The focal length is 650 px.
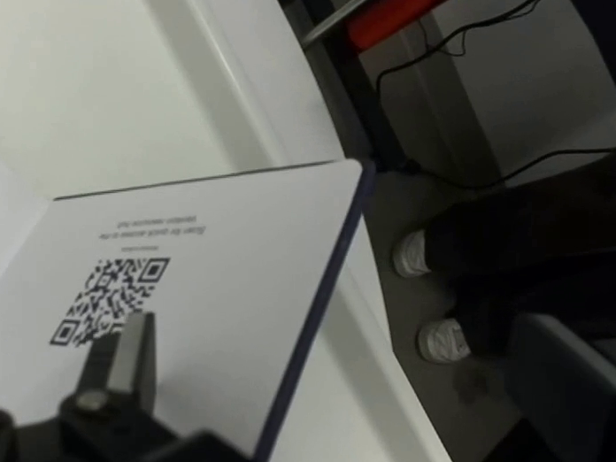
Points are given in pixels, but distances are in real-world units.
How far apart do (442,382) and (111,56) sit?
4.640 ft

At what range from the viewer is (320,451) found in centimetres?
33.5

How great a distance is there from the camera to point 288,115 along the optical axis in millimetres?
382

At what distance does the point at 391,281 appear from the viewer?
1547mm

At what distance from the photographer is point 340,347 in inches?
13.94

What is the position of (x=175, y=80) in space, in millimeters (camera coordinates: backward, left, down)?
(-332, 68, -78)

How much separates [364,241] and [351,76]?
3.767 ft

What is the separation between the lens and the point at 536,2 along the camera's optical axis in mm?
1501

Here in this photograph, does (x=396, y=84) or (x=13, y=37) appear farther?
(x=396, y=84)

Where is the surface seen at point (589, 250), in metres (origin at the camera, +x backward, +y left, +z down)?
(-1.383, -0.547, 0.042)

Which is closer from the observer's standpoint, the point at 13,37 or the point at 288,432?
the point at 13,37

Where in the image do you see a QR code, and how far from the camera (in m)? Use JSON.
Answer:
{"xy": [108, 290], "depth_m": 0.195}

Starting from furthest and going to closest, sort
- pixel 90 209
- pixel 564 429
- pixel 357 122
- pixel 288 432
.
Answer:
pixel 357 122 → pixel 288 432 → pixel 90 209 → pixel 564 429

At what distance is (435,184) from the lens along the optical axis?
5.551ft

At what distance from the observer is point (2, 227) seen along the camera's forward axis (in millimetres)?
238

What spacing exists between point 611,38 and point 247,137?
18.6cm

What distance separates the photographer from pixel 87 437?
0.330ft

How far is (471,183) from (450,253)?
13.83 inches
